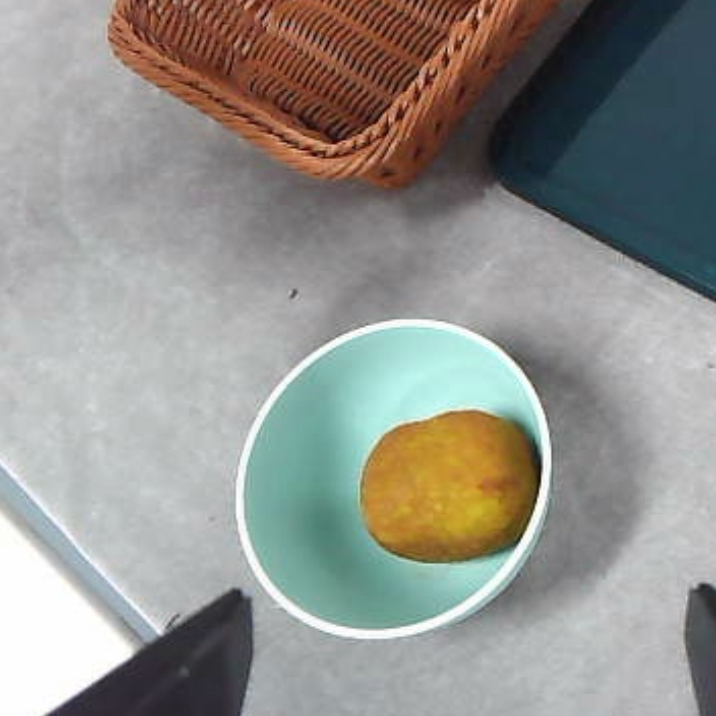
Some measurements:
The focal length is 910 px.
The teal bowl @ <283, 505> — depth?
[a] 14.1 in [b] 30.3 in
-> a
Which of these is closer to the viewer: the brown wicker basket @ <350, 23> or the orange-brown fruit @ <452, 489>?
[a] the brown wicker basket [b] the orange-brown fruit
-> b
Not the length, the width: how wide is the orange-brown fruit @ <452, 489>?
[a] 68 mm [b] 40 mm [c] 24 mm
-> a
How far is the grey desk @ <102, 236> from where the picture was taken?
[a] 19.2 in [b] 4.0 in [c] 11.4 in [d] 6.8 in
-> a
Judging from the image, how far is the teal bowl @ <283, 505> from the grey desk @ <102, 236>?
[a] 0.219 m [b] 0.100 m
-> a
